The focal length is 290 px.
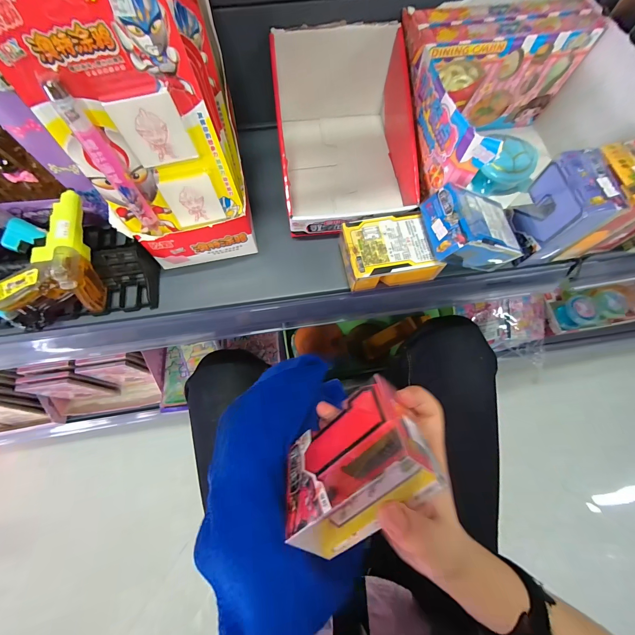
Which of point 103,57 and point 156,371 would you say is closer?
point 103,57

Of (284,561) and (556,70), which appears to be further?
(556,70)

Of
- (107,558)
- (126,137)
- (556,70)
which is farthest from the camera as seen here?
(107,558)

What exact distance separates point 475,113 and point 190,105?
0.386 meters

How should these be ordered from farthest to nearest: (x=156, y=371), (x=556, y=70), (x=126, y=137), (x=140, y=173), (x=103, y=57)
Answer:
(x=156, y=371), (x=556, y=70), (x=140, y=173), (x=126, y=137), (x=103, y=57)

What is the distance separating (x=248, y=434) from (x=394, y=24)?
0.482m

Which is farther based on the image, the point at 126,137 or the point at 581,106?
the point at 581,106

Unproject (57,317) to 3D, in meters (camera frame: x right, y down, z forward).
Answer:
(-0.293, 0.000, 0.331)

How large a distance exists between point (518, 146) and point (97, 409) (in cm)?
101.6

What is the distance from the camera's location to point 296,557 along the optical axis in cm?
19.9

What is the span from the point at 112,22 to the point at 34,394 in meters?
0.763

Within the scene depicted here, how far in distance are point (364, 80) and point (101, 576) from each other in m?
1.836

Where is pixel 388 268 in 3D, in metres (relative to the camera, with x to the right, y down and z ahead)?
(0.077, -0.053, 0.319)

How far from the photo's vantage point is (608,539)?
1.586 metres

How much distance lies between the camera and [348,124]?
1.470ft

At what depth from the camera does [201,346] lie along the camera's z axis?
0.703m

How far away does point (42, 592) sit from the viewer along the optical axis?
104.4 cm

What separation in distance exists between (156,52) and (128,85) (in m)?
0.030

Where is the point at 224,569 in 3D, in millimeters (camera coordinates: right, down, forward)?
(-61, 165, 192)

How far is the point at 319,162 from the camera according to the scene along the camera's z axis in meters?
0.420

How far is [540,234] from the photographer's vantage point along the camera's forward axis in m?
0.321

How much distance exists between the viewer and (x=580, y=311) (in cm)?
72.9

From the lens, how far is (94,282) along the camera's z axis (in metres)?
0.325
